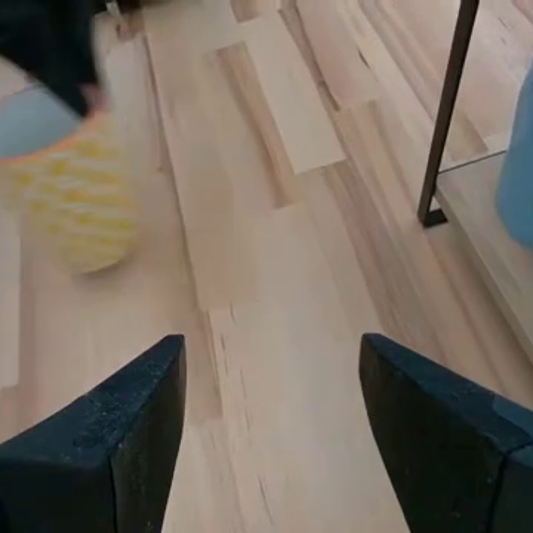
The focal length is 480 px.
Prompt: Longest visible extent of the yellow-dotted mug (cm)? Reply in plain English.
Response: close to 13 cm

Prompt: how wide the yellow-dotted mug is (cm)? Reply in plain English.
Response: Somewhere near 8 cm.

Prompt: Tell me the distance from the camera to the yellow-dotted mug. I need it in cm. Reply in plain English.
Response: Roughly 27 cm.

